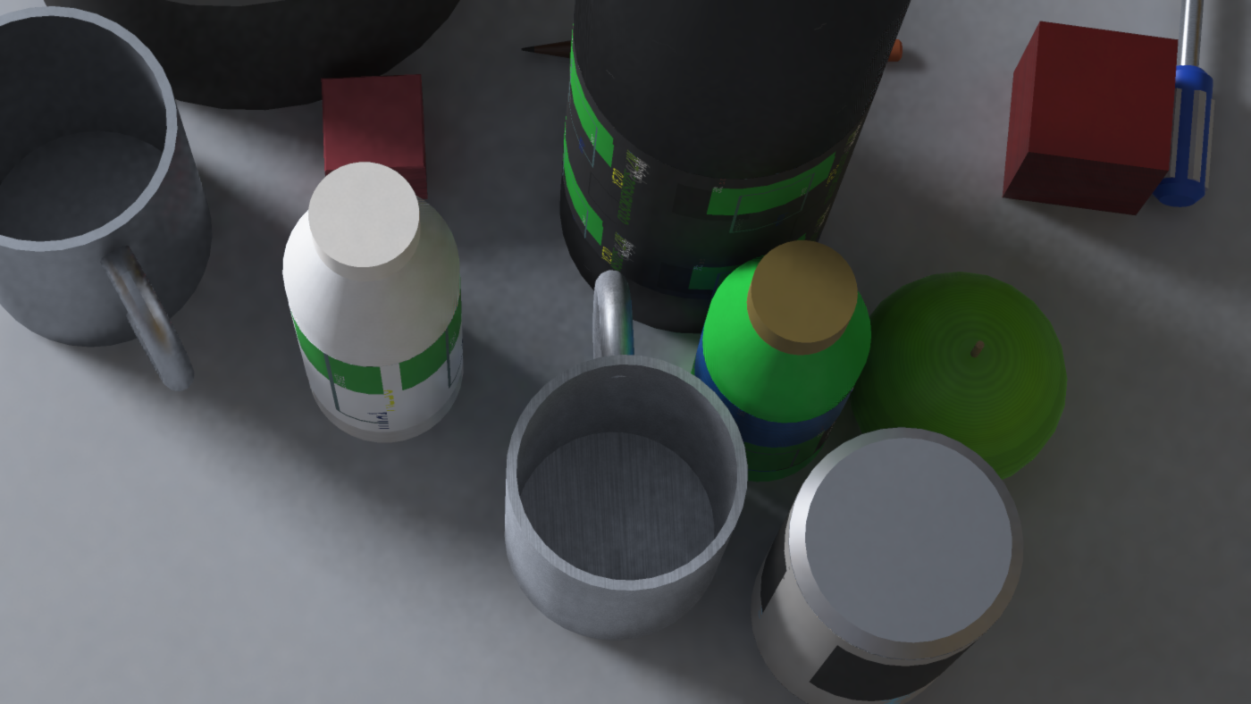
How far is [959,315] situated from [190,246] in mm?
243

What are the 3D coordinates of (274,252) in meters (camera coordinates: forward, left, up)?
(0.885, 0.116, 0.033)

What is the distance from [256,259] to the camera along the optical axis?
884mm

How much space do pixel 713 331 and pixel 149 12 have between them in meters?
0.200

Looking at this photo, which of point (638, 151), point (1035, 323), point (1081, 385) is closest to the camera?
point (638, 151)

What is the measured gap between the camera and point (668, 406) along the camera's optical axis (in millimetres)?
824

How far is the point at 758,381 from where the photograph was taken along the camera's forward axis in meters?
0.776

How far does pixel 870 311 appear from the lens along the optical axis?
0.890 m

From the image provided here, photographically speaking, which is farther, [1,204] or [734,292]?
[1,204]

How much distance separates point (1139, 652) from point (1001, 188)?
162 millimetres

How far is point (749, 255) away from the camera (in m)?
0.808

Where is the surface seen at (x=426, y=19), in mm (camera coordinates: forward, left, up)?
(889, 66, 110)

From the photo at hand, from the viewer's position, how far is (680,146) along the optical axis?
0.719m

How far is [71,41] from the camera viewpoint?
81.3 cm

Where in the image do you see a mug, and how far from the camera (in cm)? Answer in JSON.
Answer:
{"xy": [621, 485], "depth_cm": 86.6}

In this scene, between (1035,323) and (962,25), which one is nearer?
(1035,323)

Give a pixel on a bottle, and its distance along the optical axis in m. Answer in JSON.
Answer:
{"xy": [785, 352], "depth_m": 0.758}

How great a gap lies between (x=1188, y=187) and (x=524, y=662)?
26.9 centimetres

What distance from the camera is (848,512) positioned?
0.746 meters
